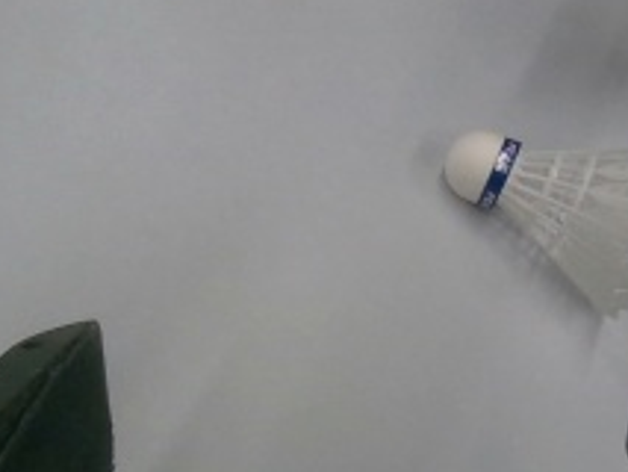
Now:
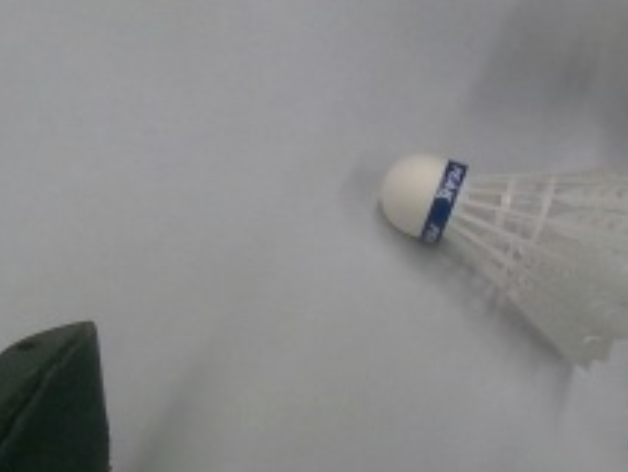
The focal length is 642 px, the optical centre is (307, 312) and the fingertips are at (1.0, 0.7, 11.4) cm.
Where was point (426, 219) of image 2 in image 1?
[483, 188]
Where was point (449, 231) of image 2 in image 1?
[503, 198]
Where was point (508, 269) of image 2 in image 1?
[551, 232]
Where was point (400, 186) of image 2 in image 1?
[462, 158]
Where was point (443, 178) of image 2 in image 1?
[500, 152]
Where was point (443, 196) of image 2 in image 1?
[500, 168]
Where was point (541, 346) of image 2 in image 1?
[576, 299]
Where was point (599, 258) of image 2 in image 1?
out of view
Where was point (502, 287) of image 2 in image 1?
[545, 248]
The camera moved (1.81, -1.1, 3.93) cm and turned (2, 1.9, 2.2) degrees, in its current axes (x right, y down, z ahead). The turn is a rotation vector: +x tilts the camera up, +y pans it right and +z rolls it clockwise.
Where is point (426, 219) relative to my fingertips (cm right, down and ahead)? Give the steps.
Same point in image 1: (483, 188)
Lens distortion: small
Corrected for the turn = (483, 188) rotated by (-2, -1.9, -2.2) degrees = (455, 206)
Parallax in x = 455 - 426 = 29 px
Pixels from centre = 455 - 307 = 148 px
Depth = (focal length * move right - pixels from centre * move ahead) / parallax = (642 * 1.81 - 148 * 3.93) / 29 = (1162.02 - 581.64) / 29 = 580.38 / 29 = 20.0 cm
Right of the camera = (x - centre x) * depth / focal length = (426 - 307) * 20.0 / 642 = 3.7 cm
Down from the camera = (y - centre y) * depth / focal length = (219 - 312) * 20.0 / 642 = -2.9 cm
From the fingertips = (right, down, depth) - fingertips = (3.7, -2.9, 20.0) - (1.0, 0.7, 11.4) = (2.7, -3.6, 8.6) cm
Between the fingers? no
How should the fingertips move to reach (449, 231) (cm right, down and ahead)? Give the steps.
Same point in image 1: (503, 198)
Lens distortion: small
Corrected for the turn = (503, 198) rotated by (-2, -1.9, -2.2) degrees = (475, 215)
Parallax in x = 475 - 449 = 26 px
Pixels from centre = 475 - 307 = 168 px
Depth = (focal length * move right - pixels from centre * move ahead) / parallax = (642 * 1.81 - 168 * 3.93) / 26 = (1162.02 - 660.24) / 26 = 501.78 / 26 = 19.3 cm
Right of the camera = (x - centre x) * depth / focal length = (449 - 307) * 19.3 / 642 = 4.3 cm
Down from the camera = (y - centre y) * depth / focal length = (231 - 312) * 19.3 / 642 = -2.4 cm
From the fingertips = (right, down, depth) - fingertips = (4.3, -2.4, 19.3) - (1.0, 0.7, 11.4) = (3.3, -3.1, 7.9) cm
Between the fingers? no
